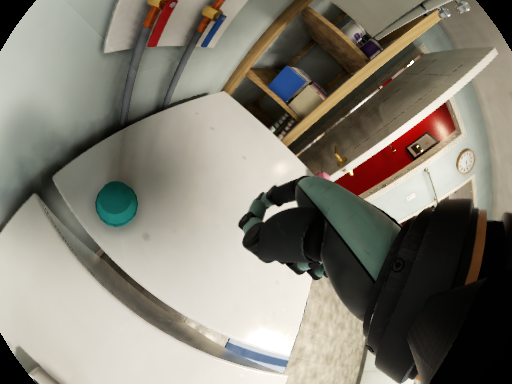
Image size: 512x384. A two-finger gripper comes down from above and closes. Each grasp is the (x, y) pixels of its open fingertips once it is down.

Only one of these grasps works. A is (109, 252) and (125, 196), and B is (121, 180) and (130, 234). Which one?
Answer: B

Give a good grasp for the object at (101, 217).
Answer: [[89, 213], [144, 200]]

